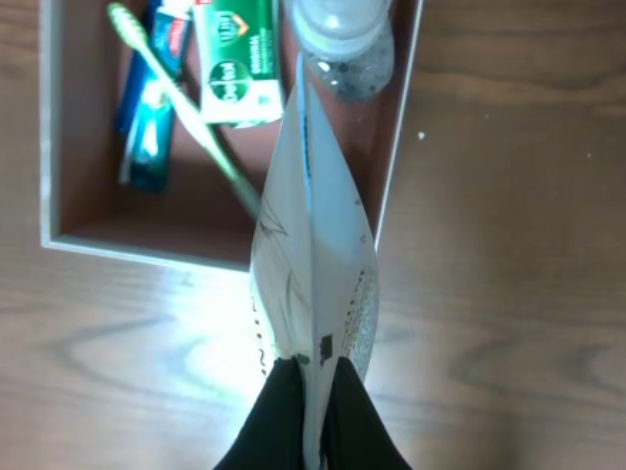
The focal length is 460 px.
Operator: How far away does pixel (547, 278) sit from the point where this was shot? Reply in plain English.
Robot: It's 36.1cm away.
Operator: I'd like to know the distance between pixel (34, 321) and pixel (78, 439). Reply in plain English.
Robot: Approximately 11.7cm.
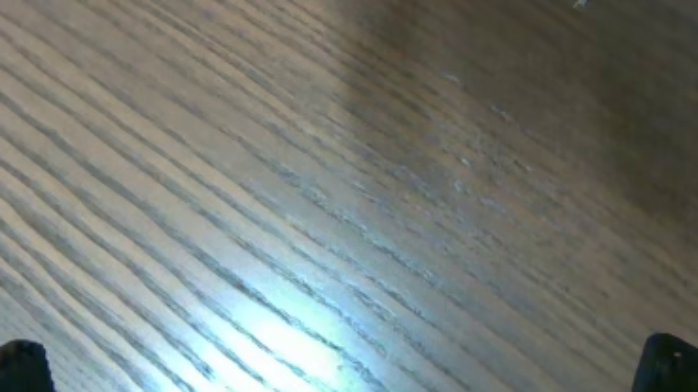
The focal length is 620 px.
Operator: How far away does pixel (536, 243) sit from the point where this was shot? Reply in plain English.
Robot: It's 18.4cm away.
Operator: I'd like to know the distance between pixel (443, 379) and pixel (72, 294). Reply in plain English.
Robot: Approximately 12.5cm.
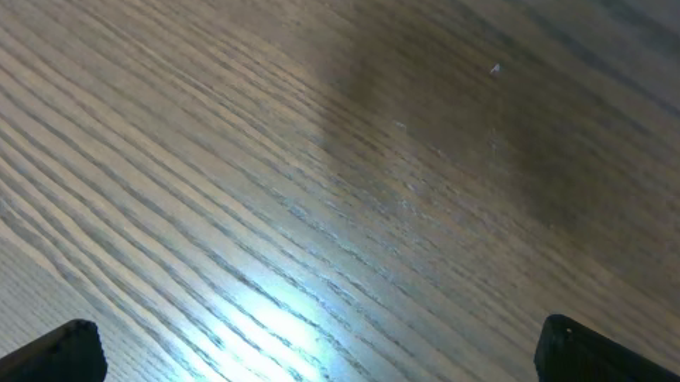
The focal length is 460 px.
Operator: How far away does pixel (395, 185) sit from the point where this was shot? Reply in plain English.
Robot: It's 18.7cm away.
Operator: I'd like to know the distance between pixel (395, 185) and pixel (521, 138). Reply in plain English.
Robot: Approximately 5.1cm.
